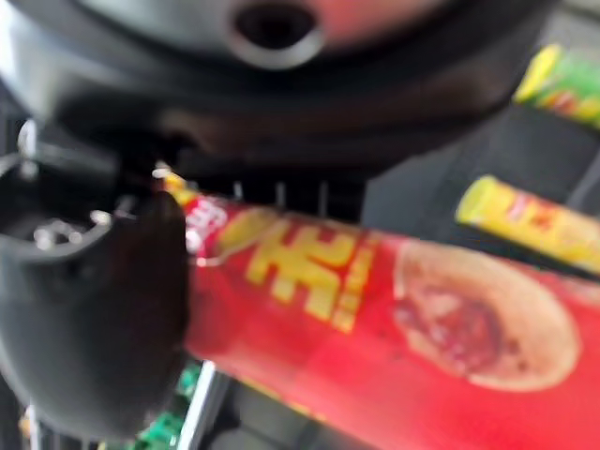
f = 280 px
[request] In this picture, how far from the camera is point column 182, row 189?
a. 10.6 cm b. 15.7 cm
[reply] a
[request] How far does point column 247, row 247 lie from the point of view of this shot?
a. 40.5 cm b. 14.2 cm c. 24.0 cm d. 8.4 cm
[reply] d
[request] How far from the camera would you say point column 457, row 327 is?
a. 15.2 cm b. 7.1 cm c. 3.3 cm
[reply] b
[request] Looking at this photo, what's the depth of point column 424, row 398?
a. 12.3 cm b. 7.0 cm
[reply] b
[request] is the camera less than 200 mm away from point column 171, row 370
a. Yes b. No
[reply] a
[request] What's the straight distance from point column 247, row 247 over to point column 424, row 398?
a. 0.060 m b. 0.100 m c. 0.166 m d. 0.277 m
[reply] a
